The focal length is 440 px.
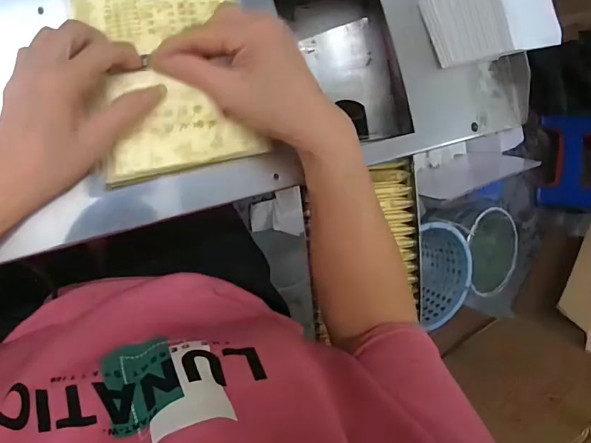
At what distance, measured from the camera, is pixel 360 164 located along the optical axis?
308 millimetres

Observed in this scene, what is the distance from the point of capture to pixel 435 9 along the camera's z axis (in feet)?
1.21

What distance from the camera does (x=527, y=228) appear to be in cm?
159.0

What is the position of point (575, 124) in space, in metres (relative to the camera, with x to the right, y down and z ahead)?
(1.326, -0.418, 1.683)

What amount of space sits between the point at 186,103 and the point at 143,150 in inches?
1.73

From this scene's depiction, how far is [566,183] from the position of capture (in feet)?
5.45

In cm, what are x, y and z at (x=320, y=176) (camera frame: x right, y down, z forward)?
(1.8, -3.0, 29.7)

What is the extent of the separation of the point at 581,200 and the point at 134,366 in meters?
2.06

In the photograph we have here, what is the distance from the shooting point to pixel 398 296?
345 millimetres

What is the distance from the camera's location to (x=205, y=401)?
227mm

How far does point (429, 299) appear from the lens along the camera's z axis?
1.13m

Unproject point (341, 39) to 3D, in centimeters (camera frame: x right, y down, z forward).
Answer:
(6.7, -22.3, 51.3)

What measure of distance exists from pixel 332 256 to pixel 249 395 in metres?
0.12

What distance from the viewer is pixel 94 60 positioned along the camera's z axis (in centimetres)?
23.0

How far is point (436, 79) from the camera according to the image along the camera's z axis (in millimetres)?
491
